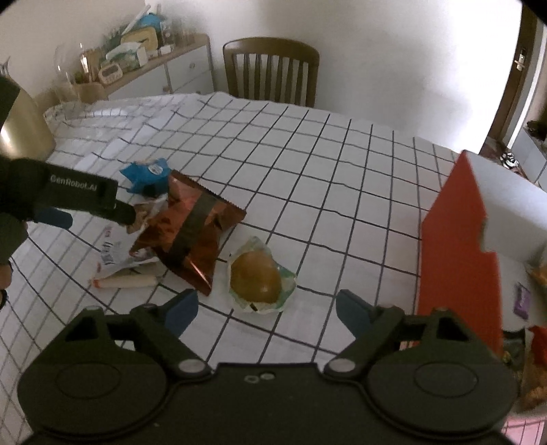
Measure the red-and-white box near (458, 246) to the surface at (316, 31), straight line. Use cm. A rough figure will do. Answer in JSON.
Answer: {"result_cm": 97}
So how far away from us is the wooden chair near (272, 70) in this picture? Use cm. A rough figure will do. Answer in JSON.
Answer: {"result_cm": 90}
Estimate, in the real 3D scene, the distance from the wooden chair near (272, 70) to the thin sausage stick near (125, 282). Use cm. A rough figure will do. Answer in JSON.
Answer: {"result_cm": 101}
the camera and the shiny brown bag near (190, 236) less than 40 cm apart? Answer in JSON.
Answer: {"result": true}
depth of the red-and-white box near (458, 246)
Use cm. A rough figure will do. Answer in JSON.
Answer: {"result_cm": 15}
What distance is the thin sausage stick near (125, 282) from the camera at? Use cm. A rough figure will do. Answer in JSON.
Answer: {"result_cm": 21}
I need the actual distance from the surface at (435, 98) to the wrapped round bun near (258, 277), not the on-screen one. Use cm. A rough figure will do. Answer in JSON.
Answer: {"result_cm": 103}
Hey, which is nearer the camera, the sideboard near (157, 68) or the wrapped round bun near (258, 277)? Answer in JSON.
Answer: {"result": "wrapped round bun"}
